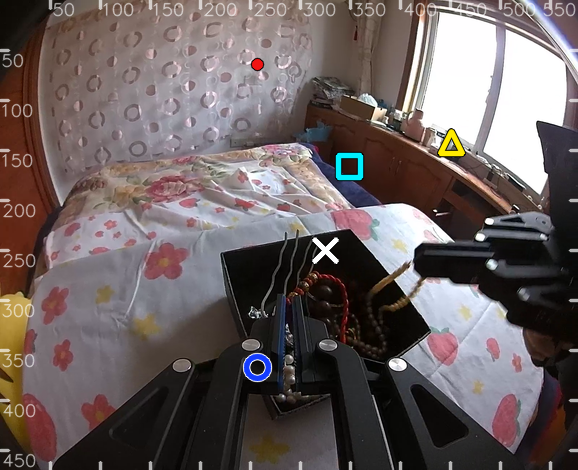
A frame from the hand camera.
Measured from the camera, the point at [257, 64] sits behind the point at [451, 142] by 23.1cm.
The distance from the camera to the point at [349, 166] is 168.4cm.
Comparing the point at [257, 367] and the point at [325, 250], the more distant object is the point at [325, 250].
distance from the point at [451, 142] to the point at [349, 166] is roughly 86.2cm
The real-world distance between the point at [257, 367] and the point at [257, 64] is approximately 202.9cm.
